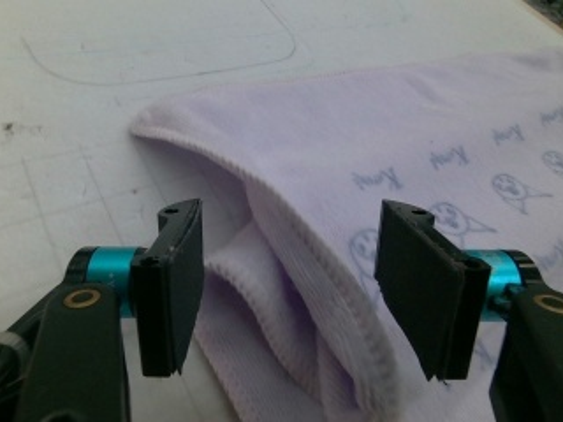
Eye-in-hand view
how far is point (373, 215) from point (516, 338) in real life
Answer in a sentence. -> As the crow flies, point (516, 338) to point (373, 215) is 0.079 m.
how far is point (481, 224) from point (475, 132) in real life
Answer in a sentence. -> As the crow flies, point (475, 132) to point (481, 224) is 0.061 m.
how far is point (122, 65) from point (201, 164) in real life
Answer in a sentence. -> As the crow flies, point (201, 164) to point (122, 65) is 0.067 m.
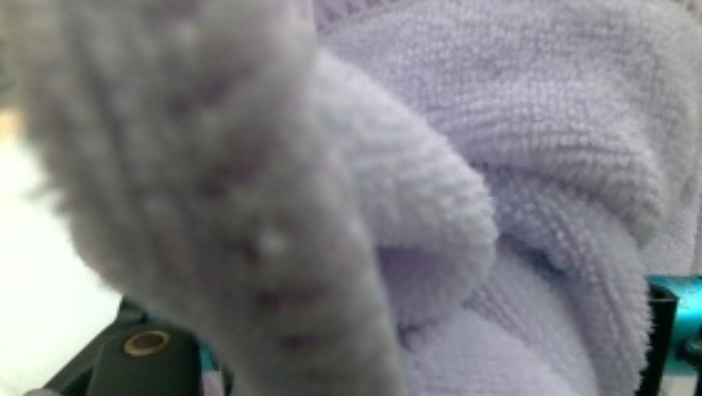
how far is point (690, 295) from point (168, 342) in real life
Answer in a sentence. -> As the crow flies, point (168, 342) to point (690, 295) is 0.077 m.
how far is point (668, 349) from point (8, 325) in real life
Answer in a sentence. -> As the crow flies, point (8, 325) to point (668, 349) is 0.257 m.
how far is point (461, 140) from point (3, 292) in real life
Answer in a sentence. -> As the crow flies, point (3, 292) to point (461, 140) is 0.263 m.
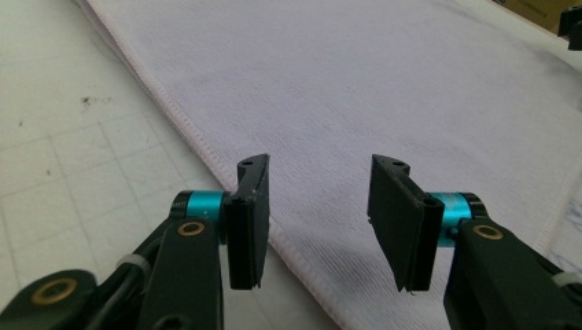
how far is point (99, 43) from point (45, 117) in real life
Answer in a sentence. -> As the crow flies, point (45, 117) to point (99, 43) is 0.065 m.
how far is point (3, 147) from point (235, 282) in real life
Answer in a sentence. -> As the crow flies, point (235, 282) to point (3, 147) is 0.119 m.
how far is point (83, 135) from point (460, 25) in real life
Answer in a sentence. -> As the crow flies, point (460, 25) to point (83, 135) is 0.365 m.
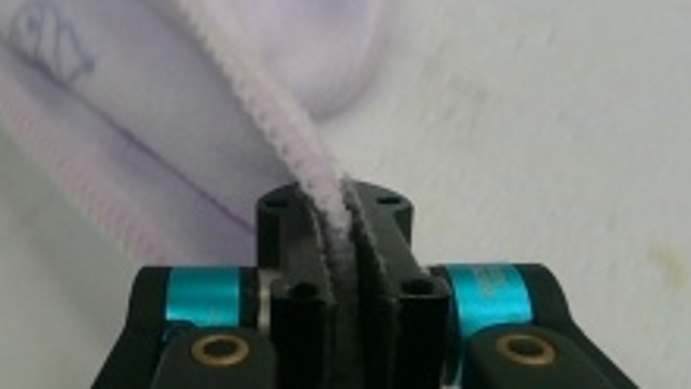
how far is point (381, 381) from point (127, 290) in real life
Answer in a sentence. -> As the crow flies, point (127, 290) to point (381, 381) is 0.080 m.
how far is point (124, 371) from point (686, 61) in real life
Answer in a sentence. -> As the crow flies, point (686, 61) to point (124, 371) is 0.175 m.
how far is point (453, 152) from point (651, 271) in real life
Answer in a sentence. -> As the crow flies, point (651, 271) to point (453, 152) is 0.050 m.
